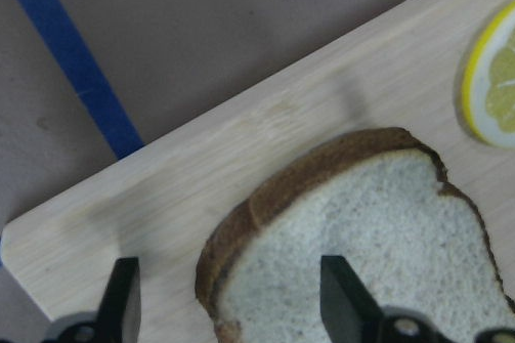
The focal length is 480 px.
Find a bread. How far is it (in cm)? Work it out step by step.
Location: (370, 198)
Edges: (209, 315), (477, 213)
Span in the image = √((477 - 209)² + (315 - 213)²) = 287 px
Actual span ≈ 10.0 cm
Depth = focal length · actual span / span in the image = 480 · 10.0 / 287 = 16.7 cm
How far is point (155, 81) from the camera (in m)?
0.15
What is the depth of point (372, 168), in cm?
15.0
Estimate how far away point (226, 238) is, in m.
0.15
